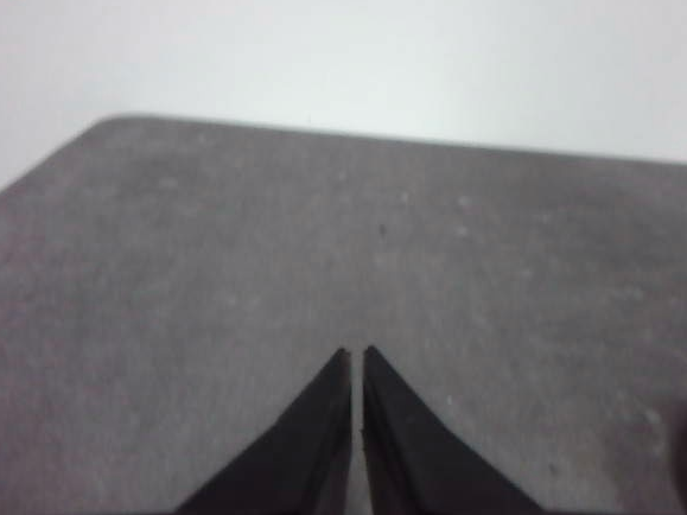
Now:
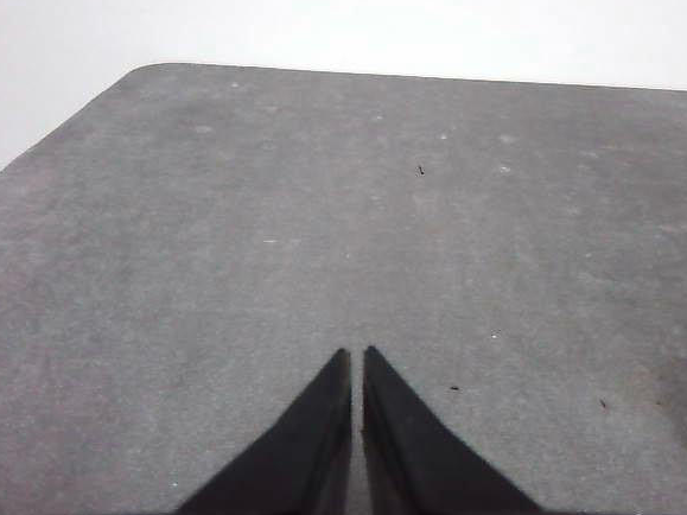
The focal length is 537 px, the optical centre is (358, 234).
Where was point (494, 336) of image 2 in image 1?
[449, 400]
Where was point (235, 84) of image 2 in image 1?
[201, 139]
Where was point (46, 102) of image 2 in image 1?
[7, 149]
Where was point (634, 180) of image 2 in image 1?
[582, 245]
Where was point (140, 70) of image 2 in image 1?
[104, 121]
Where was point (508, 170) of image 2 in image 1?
[465, 232]
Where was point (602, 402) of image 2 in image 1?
[551, 467]
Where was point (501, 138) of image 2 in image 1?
[459, 200]
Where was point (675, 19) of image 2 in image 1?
[619, 93]
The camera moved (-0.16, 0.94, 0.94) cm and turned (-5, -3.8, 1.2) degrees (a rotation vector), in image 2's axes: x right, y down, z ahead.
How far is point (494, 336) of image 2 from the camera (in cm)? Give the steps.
Same point in image 1: (449, 400)
Lens distortion: small
Corrected for the turn = (449, 400) rotated by (5, 3.8, -1.2) degrees = (487, 349)
Disparity in y = 349 − 336 = 13 px
Pixels from centre = 349 − 234 = 115 px
Depth = (focal length × move down − pixels from centre × move ahead) ÷ disparity = (537 × 0.94 − 115 × 0.94) ÷ 13 = (504.78 − 108.1) ÷ 13 = 396.68 ÷ 13 = 30.5 cm
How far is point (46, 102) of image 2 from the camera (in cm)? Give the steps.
Same point in image 1: (7, 149)
Lens distortion: small
Corrected for the turn = (7, 149) rotated by (5, 3.8, -1.2) degrees = (48, 111)
Disparity in y = 111 − 102 = 9 px, too small to triangulate
Depth ≈ 71.8 cm
